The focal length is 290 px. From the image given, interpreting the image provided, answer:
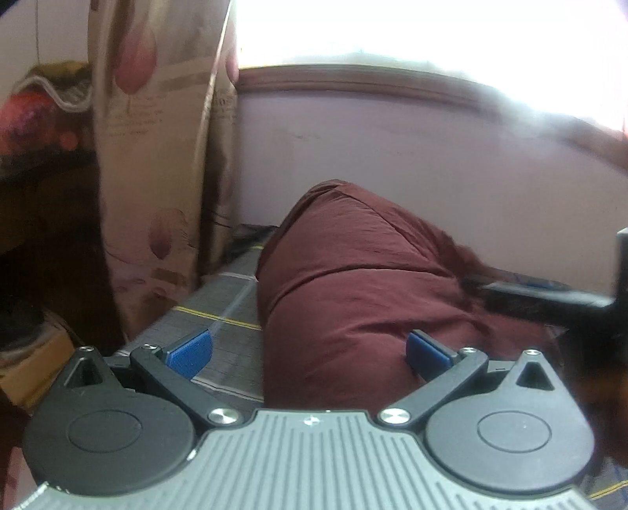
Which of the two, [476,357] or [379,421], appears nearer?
[379,421]

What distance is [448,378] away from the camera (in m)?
0.076

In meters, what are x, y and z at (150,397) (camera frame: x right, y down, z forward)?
(-0.041, 0.035, 0.061)

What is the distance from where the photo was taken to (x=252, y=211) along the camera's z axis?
2.284 feet

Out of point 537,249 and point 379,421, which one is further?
point 537,249

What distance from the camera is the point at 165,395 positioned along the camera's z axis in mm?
69

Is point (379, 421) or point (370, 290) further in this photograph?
point (370, 290)

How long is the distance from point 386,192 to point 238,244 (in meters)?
0.367

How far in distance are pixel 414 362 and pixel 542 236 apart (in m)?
0.647

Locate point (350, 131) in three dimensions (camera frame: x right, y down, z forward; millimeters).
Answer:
(82, -277, 576)

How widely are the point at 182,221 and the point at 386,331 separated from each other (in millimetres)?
485

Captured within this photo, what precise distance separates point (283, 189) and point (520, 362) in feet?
2.066

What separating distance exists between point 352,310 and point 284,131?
0.548 metres

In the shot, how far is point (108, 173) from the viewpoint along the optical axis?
45.2 centimetres

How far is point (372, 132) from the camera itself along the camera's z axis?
564mm

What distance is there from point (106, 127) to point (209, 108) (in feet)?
0.705

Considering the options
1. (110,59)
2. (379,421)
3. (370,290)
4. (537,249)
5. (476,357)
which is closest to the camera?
(379,421)

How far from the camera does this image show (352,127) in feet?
1.874

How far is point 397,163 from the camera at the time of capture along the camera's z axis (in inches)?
22.64

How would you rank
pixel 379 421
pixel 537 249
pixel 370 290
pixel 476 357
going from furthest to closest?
pixel 537 249 > pixel 370 290 > pixel 476 357 > pixel 379 421

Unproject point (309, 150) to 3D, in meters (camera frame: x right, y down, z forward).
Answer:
(-0.004, -0.245, 0.612)

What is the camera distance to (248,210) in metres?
0.697

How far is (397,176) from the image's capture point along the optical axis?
0.585 meters
